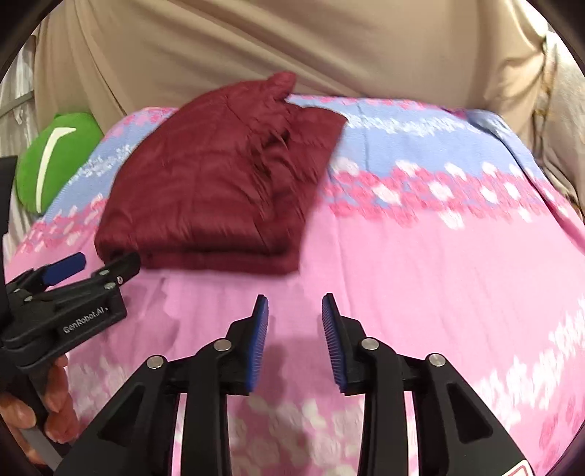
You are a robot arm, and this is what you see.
Can you tell me which is farther away, the spot at pixel (365,129) or the spot at pixel (438,278)?
The spot at pixel (365,129).
What distance separates the spot at pixel (171,123) from the camera? Use millimetres.
About 239 mm.
Is the spot at pixel (482,273) more distant from the camera than 360 mm?
No.
The spot at pixel (383,374) vs the spot at pixel (466,170): is the first one farther from the camera?
No.
What's the length of the vector from the spot at pixel (171,123) to the spot at pixel (365,129)? Use millimetres.
About 324 mm.
Checking: how far is the spot at pixel (362,194) from my camera right now? Use millimetres.
About 265 mm.
Based on this photo, what's the distance between the spot at pixel (466,170) and the spot at pixel (482,273)? Use millimetres.
About 222 mm.
Distance between the spot at pixel (383,374) and the spot at pixel (438,278) please
Use millimetres.
About 162 mm.
